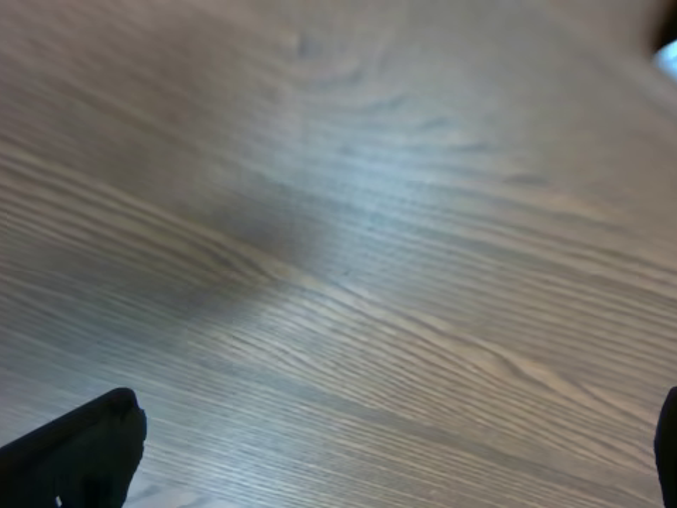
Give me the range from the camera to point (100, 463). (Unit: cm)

about 8.5 cm

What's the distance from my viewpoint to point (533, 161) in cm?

about 30.3 cm

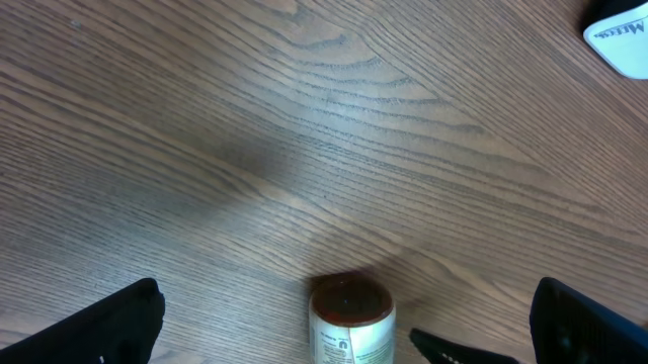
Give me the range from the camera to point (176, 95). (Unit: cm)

about 22.2 cm

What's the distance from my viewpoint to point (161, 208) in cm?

about 23.8 cm

